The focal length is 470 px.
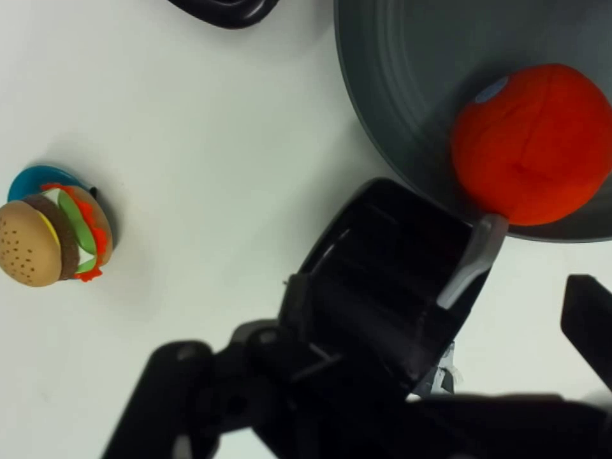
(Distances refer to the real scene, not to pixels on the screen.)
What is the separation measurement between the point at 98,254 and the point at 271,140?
0.160m

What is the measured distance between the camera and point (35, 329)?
47.4cm

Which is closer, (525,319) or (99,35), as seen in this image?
(525,319)

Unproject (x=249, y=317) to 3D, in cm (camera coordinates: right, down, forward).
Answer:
(-4.6, 7.2, 38.8)

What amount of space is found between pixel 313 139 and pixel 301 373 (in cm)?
24.7

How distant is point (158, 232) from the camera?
1.284 ft

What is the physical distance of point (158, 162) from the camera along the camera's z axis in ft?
1.217

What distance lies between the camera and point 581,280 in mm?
144

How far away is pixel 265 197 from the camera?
35.0 centimetres

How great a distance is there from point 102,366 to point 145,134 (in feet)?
0.770

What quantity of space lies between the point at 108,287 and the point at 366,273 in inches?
11.25

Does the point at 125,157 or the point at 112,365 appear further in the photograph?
the point at 112,365

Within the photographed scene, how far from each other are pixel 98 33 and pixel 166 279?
194 mm

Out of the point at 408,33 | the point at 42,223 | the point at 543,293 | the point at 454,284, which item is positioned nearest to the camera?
the point at 454,284

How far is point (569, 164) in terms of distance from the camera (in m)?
0.202

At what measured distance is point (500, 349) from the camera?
0.327 metres

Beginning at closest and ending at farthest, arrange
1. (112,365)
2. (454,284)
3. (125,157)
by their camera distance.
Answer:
(454,284) → (125,157) → (112,365)

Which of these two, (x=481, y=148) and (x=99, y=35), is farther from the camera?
(x=99, y=35)

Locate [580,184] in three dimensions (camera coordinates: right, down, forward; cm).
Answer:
(12.7, -2.1, 20.7)

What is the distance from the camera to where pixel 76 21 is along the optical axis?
35.7 cm

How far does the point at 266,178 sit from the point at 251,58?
83mm

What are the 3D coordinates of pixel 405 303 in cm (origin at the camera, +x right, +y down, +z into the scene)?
(4.8, 3.5, 22.0)

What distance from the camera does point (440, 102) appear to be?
28.4 centimetres
